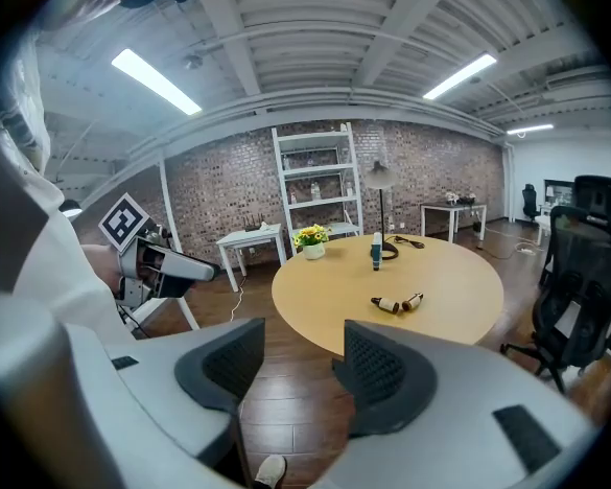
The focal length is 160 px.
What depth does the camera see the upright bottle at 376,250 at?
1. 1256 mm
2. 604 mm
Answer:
2
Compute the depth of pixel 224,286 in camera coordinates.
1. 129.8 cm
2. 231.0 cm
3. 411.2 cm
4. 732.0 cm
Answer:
2
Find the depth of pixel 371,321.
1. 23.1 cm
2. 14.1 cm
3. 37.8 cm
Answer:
3
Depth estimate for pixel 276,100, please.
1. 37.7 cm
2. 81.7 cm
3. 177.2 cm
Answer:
3
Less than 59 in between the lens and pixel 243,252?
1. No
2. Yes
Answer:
1
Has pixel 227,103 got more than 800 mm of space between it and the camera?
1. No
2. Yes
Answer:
2
